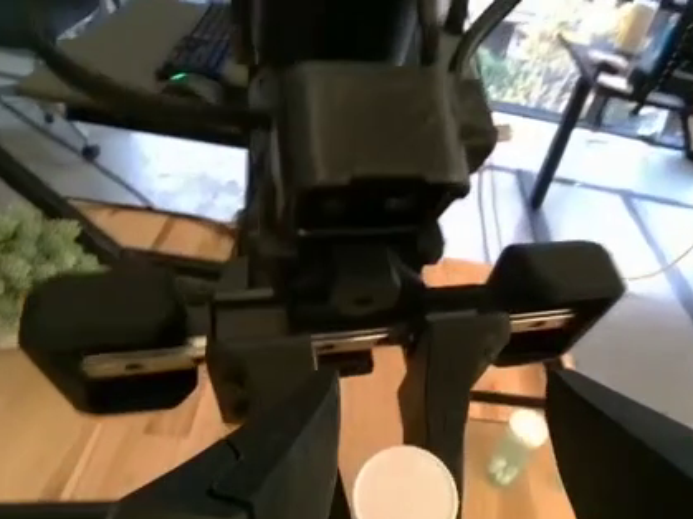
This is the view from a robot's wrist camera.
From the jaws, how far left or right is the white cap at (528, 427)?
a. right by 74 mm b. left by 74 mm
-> a
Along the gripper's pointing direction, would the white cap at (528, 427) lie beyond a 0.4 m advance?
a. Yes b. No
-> b
